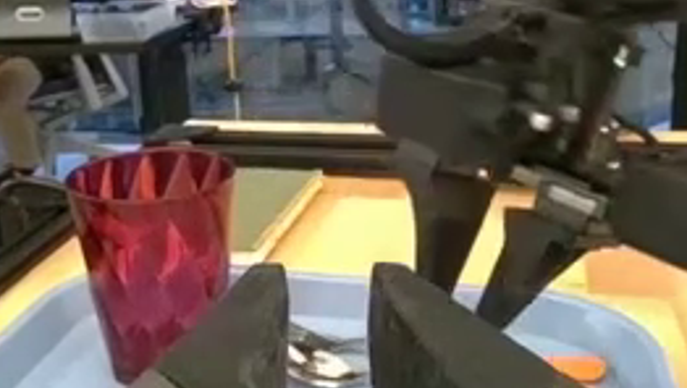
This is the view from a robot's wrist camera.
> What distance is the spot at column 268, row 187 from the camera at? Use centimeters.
74.5
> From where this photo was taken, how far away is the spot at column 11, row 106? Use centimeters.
268.2
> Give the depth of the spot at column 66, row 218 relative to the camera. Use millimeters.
651
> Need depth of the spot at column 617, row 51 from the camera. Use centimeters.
29.2
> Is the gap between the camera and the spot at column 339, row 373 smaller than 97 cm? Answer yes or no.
yes
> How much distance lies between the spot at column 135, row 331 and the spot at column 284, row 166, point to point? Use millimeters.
380
